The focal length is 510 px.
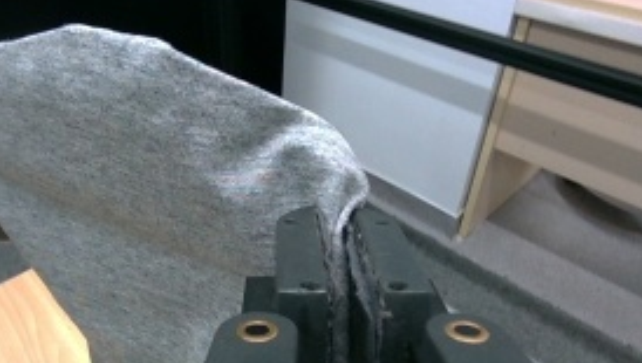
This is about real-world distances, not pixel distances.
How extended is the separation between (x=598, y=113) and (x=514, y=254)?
0.492m

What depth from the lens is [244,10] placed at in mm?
1438

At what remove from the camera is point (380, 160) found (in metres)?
1.666

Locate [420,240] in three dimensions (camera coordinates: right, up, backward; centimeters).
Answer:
(29.9, -17.9, -155.5)

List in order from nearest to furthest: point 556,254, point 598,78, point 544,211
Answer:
point 598,78
point 556,254
point 544,211

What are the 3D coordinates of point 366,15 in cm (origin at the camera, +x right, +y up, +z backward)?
(9.5, 35.1, -111.3)

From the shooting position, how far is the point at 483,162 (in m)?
1.430

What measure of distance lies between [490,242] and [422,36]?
0.763 m

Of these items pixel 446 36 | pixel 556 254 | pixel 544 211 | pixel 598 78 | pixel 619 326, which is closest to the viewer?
pixel 598 78

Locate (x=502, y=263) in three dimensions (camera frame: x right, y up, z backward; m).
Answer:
(0.519, -0.237, -1.481)

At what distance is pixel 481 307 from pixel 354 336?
135.2cm

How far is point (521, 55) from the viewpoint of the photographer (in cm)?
91.6

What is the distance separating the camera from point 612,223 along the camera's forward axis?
1.661 m

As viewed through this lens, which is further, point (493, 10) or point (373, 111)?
point (373, 111)

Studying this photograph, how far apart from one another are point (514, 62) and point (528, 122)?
432 millimetres

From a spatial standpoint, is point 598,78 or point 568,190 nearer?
point 598,78

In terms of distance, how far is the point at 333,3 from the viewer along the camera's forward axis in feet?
3.814

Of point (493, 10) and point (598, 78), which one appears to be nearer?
point (598, 78)

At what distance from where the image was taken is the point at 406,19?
1.049m

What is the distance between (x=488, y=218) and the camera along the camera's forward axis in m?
1.657

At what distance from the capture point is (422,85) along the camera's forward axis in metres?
1.446

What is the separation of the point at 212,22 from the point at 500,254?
1065mm

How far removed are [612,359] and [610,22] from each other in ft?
2.516
